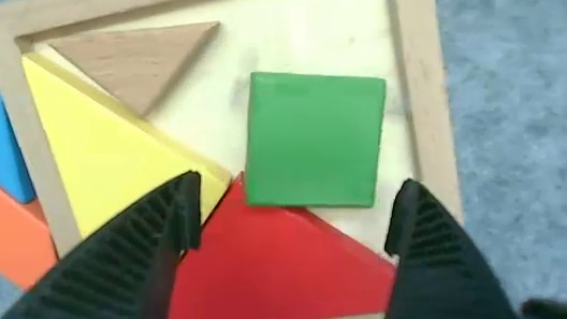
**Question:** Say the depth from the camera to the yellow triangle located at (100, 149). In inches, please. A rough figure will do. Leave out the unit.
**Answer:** 6

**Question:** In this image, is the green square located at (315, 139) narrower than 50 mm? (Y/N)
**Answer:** Y.

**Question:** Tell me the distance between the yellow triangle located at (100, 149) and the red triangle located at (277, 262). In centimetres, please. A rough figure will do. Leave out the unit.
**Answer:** 6

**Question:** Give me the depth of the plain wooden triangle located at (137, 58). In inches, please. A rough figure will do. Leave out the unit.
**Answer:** 5

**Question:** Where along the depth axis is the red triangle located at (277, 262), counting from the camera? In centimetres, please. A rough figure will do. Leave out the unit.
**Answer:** 14

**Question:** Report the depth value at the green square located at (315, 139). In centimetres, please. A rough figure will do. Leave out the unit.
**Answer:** 13

